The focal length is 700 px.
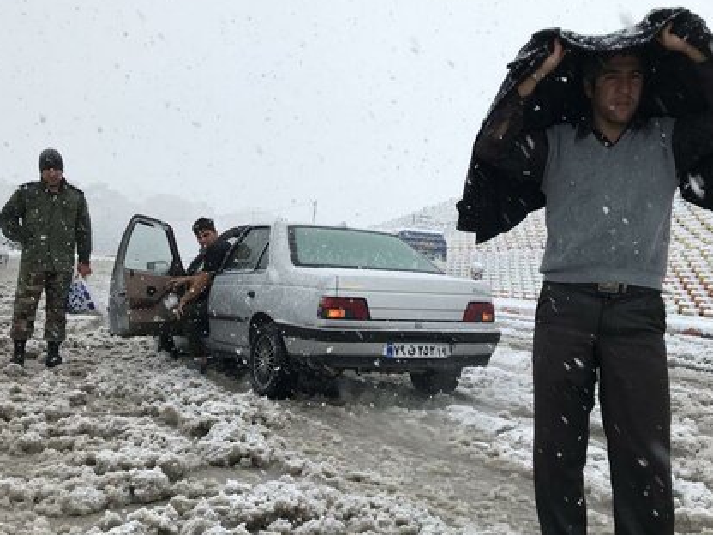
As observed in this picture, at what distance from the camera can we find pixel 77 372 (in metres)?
6.11

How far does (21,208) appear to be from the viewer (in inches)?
255

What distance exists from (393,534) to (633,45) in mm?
2048

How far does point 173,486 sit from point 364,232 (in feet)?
11.3

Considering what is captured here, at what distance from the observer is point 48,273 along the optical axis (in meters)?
6.49

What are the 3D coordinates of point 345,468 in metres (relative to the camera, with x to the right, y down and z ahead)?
(-0.06, 1.10, 3.76)

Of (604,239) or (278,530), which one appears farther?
(278,530)

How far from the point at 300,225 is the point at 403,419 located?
78.5 inches

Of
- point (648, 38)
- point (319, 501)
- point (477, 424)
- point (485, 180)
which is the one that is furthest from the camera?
point (477, 424)

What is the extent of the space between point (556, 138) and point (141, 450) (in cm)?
266

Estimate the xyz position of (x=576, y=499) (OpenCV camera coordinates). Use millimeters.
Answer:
(766, 807, 2354)

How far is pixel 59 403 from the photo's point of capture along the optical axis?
4.84 m

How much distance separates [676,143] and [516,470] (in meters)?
2.18

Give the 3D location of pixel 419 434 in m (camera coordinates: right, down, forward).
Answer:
(0.42, 1.13, 4.63)

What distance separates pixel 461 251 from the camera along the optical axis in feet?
105

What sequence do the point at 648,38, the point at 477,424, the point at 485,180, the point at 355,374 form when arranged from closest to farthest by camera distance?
the point at 648,38 < the point at 485,180 < the point at 477,424 < the point at 355,374

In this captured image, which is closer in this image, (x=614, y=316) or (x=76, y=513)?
(x=614, y=316)

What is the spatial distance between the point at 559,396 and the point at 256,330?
3.75 meters

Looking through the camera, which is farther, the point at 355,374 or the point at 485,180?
the point at 355,374

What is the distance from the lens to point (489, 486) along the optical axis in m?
3.62

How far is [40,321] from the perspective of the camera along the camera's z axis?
919cm

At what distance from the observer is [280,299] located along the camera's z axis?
5.47 metres

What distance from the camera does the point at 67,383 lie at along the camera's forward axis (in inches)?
221
